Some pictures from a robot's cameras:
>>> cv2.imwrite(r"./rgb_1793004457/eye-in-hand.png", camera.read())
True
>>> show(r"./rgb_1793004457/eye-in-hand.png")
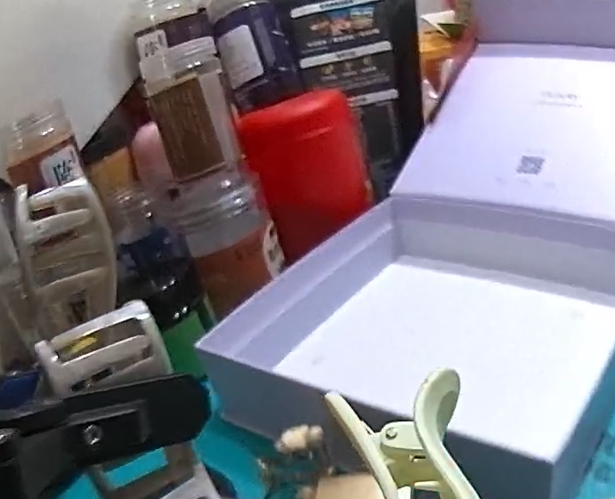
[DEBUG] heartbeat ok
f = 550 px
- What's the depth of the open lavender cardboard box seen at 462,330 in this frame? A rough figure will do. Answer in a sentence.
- It's about 0.36 m away.
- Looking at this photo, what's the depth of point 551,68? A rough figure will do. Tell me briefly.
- Roughly 0.46 m from the viewpoint.
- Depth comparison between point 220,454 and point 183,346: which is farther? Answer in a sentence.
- That would be point 183,346.
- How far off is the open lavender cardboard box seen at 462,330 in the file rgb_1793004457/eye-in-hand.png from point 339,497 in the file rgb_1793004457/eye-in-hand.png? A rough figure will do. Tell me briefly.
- About 0.18 m, straight-line.
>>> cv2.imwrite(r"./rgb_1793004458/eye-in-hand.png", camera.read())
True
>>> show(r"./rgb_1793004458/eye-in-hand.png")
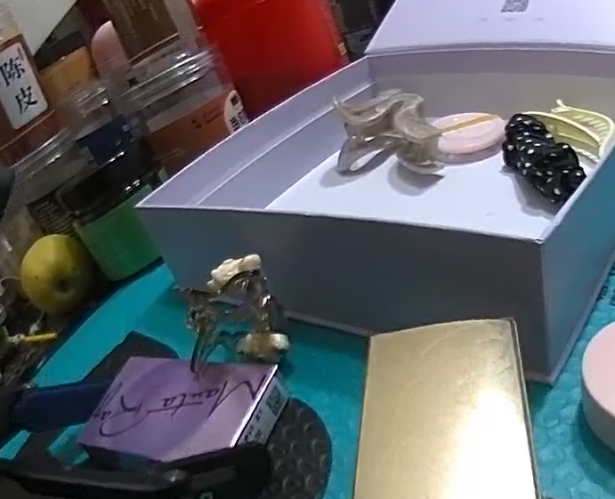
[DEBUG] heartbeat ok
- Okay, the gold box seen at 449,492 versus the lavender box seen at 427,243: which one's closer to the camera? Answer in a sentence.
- I'd say the gold box.
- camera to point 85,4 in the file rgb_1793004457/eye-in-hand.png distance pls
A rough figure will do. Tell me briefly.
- Looks like 0.43 m.
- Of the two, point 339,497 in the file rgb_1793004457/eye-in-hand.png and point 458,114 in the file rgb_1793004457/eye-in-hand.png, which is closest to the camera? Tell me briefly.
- Point 339,497 in the file rgb_1793004457/eye-in-hand.png, I think.
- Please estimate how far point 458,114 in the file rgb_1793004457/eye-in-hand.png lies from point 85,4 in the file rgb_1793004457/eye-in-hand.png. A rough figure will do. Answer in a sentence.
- That's roughly 0.35 m.
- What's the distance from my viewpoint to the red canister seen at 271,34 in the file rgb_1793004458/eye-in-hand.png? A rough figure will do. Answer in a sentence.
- I'd say 0.39 m.
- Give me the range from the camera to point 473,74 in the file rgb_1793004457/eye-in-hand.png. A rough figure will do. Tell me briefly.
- Close to 0.51 m.
